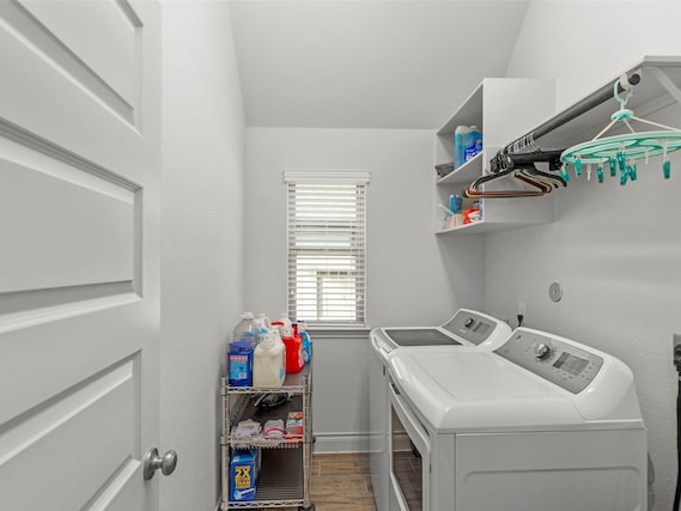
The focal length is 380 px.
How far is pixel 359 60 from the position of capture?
237cm

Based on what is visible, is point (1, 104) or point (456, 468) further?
point (456, 468)

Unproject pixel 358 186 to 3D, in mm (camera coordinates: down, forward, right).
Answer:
(-494, 2695, 127)

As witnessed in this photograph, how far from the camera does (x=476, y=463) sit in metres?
1.10

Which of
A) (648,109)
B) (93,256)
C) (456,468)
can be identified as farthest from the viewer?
(648,109)

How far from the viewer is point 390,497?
164 cm

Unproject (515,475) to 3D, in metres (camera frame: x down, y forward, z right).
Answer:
(0.64, 1.11, 0.51)

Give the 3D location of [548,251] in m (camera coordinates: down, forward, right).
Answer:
(-0.02, 1.93, 1.05)

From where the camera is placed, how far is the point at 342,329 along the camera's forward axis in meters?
2.66

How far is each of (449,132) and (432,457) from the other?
209 cm

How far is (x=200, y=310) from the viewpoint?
4.93 feet

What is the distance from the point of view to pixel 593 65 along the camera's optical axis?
1684mm

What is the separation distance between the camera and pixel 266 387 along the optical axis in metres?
1.83

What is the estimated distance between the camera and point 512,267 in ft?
7.53

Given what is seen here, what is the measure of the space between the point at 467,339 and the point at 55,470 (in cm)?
196

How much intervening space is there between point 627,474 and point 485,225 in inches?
47.3

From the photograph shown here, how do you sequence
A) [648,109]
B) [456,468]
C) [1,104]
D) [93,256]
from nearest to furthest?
[1,104]
[93,256]
[456,468]
[648,109]

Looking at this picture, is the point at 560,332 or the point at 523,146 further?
the point at 560,332

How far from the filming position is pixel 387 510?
5.58 feet

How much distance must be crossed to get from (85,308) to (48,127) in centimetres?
26

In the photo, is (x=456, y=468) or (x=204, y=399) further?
(x=204, y=399)

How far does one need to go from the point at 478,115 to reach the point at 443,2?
2.13ft

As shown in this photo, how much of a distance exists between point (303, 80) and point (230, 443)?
2161mm
